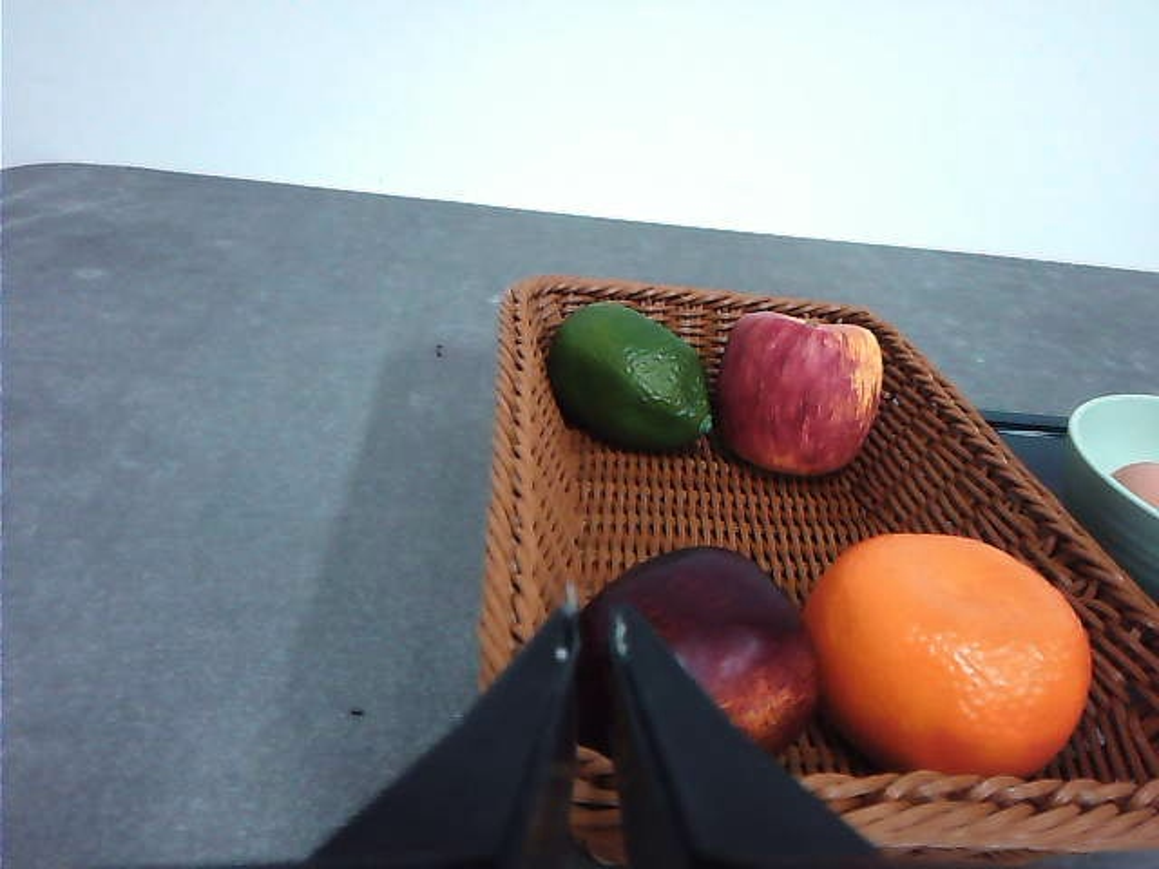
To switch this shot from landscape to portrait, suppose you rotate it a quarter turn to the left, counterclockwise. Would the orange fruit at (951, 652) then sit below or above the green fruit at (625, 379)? above
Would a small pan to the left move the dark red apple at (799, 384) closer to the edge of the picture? yes
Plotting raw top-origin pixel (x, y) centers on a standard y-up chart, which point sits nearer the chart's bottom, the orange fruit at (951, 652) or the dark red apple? the dark red apple
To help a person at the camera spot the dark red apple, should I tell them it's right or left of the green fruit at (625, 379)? right
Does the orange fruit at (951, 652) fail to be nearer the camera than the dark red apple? no
